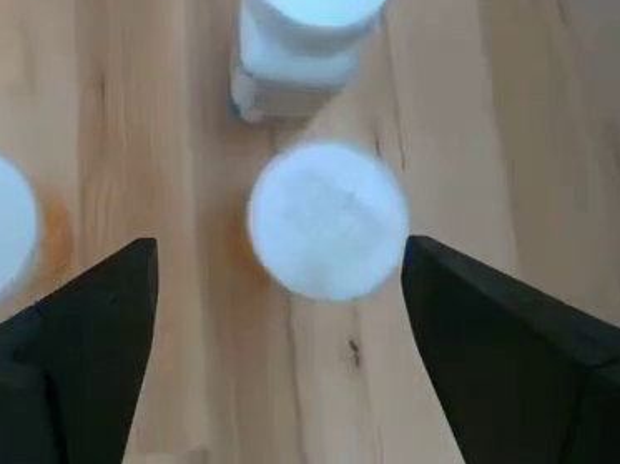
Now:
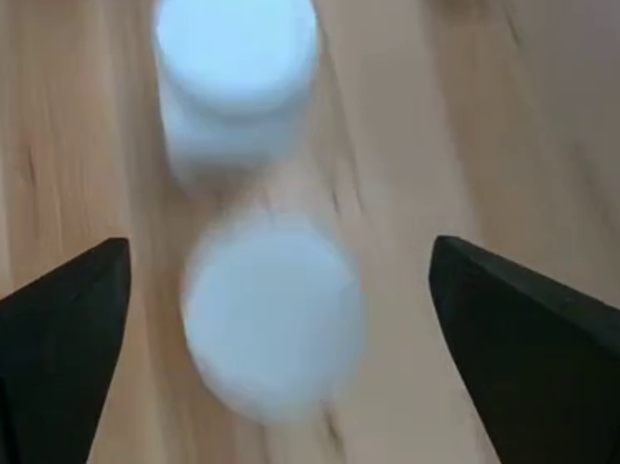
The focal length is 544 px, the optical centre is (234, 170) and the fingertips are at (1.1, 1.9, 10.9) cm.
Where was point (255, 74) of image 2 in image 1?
[335, 11]
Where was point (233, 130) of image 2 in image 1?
[304, 64]
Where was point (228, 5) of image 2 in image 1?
out of view
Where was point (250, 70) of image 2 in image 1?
[331, 8]
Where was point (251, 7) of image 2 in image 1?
out of view
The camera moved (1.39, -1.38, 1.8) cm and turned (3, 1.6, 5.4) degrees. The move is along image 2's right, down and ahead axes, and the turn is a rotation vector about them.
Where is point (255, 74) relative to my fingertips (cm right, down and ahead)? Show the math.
Same point in image 1: (335, 11)
Lens distortion: small
Corrected for the turn = (335, 11) rotated by (-3, -1.6, -5.4) degrees = (304, 34)
Parallax in x = 304 - 255 = 49 px
Pixels from centre = 304 - 234 = 70 px
Depth = (focal length · move right - pixels from centre · move ahead) / parallax = (544 · 1.39 - 70 · 1.8) / 49 = (756.16 - 126) / 49 = 630.16 / 49 = 12.9 cm
Right of the camera = (x - centre x) · depth / focal length = (255 - 234) · 12.9 / 544 = 0.5 cm
Down from the camera = (y - centre y) · depth / focal length = (74 - 170) · 12.9 / 544 = -2.3 cm
From the fingertips = (right, down, depth) - fingertips = (0.5, -2.3, 12.9) - (1.1, 1.9, 10.9) = (-0.6, -4.2, 2.0) cm
Would closing now pinch that exact spot? no
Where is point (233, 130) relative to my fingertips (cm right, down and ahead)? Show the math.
Same point in image 1: (304, 64)
Lens distortion: small
Corrected for the turn = (304, 64) rotated by (-3, -1.6, -5.4) degrees = (279, 88)
Parallax in x = 279 - 233 = 46 px
Pixels from centre = 279 - 234 = 45 px
Depth = (focal length · move right - pixels from centre · move ahead) / parallax = (544 · 1.39 - 45 · 1.8) / 46 = (756.16 - 81) / 46 = 675.16 / 46 = 14.7 cm
Right of the camera = (x - centre x) · depth / focal length = (233 - 234) · 14.7 / 544 = 0.0 cm
Down from the camera = (y - centre y) · depth / focal length = (130 - 170) · 14.7 / 544 = -1.1 cm
From the fingertips = (right, down, depth) - fingertips = (0.0, -1.1, 14.7) - (1.1, 1.9, 10.9) = (-1.1, -3.0, 3.8) cm
Would closing now pinch that exact spot? no
